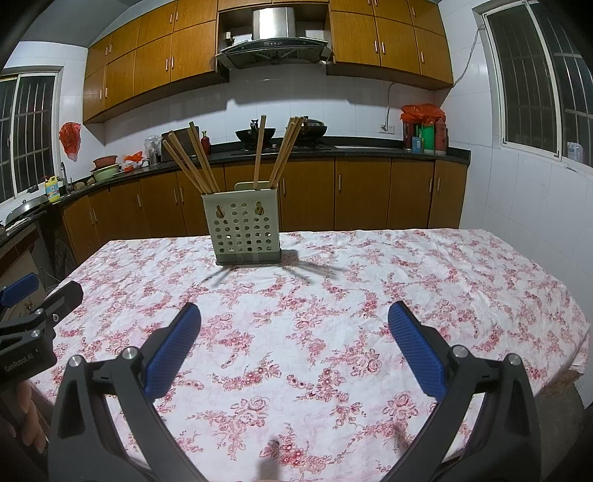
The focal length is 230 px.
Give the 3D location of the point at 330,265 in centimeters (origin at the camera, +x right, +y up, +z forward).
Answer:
(6.6, -4.3, 41.5)

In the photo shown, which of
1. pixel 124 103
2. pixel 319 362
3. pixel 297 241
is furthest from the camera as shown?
pixel 124 103

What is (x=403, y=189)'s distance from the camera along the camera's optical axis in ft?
4.961

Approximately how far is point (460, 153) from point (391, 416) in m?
2.075

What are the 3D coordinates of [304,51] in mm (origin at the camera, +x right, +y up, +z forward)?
(77, 1479, 1308)

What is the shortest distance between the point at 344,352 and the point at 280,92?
206.4 centimetres

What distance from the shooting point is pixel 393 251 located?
454mm

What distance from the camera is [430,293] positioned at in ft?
1.033

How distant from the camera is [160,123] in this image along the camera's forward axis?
175.5 cm

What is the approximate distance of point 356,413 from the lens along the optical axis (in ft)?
0.545

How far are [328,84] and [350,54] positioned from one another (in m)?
0.432

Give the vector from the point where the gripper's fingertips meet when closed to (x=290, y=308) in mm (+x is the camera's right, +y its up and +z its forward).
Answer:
(-8, -57, 183)

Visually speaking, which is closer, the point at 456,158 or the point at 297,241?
the point at 297,241

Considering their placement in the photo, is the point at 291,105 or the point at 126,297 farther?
the point at 291,105

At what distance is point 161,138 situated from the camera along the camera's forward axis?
1.766m

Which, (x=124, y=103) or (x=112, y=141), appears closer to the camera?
(x=124, y=103)

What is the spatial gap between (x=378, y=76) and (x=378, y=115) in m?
0.386

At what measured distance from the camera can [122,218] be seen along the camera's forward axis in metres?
1.576

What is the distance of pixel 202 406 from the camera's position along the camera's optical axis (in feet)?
0.559

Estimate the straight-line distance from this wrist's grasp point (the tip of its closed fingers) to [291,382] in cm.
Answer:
13.2

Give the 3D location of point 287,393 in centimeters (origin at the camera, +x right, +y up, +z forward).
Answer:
(-0.7, -15.2, 19.2)

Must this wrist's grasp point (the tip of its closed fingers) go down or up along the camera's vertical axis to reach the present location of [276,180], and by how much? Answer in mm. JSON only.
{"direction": "up", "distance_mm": 136}

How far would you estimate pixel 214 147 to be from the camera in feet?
6.180

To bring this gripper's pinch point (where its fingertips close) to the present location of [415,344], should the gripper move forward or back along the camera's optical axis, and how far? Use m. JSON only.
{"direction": "back", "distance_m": 0.046}

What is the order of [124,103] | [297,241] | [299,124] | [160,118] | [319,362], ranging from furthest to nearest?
[160,118]
[124,103]
[297,241]
[299,124]
[319,362]

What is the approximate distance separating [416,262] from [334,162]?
3.876 ft

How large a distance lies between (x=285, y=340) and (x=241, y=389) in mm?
84
